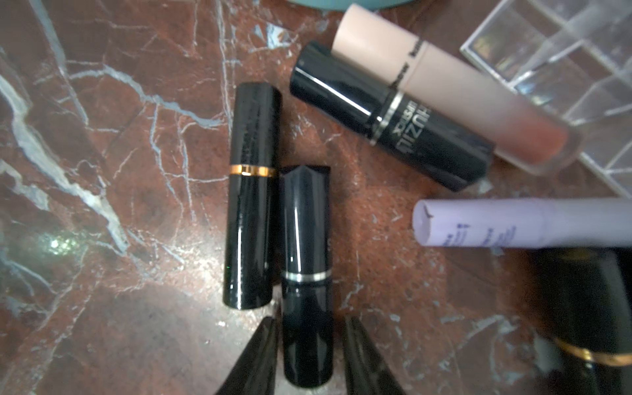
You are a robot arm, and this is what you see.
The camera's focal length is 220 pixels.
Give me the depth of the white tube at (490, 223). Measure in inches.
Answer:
~3.0 inches
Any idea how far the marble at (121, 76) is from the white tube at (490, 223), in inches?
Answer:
~6.6 inches
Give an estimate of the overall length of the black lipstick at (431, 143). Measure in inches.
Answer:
~3.0 inches
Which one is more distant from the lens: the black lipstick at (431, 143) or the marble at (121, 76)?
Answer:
the marble
